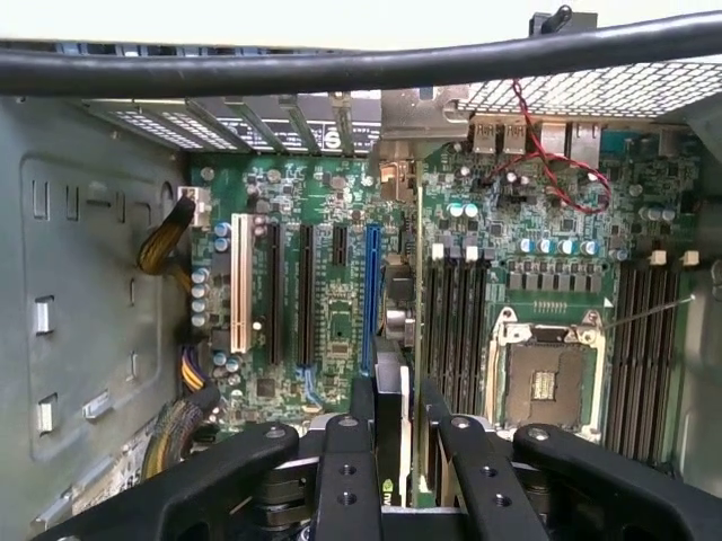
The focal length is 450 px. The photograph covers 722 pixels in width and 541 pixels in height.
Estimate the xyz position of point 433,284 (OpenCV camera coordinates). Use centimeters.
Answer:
(4.6, 0.6, 28.1)

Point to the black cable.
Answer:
[339, 62]

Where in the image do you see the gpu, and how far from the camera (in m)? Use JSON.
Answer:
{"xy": [392, 450], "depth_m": 0.135}

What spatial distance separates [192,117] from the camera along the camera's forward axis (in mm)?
190

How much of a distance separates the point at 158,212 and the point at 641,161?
0.973ft

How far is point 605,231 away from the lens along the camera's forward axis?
28.2 cm

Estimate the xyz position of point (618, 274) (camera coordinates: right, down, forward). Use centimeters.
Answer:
(16.7, -0.1, 28.5)

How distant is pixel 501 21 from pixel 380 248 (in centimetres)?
16.9

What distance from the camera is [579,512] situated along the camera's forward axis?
0.094 m

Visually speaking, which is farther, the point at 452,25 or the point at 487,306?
the point at 487,306

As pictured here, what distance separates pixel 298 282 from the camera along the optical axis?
0.934 feet

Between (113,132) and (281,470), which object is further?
(113,132)

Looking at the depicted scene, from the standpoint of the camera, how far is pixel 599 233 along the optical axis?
0.282 metres

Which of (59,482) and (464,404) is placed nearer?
(59,482)

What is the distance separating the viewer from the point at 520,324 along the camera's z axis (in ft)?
0.932

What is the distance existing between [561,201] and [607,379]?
0.122 metres

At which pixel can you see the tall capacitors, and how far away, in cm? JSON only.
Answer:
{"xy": [197, 291], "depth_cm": 27.9}

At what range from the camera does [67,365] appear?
17.9 centimetres

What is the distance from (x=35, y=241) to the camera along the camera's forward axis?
15.9 centimetres

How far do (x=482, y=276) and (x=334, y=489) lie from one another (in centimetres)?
21.8
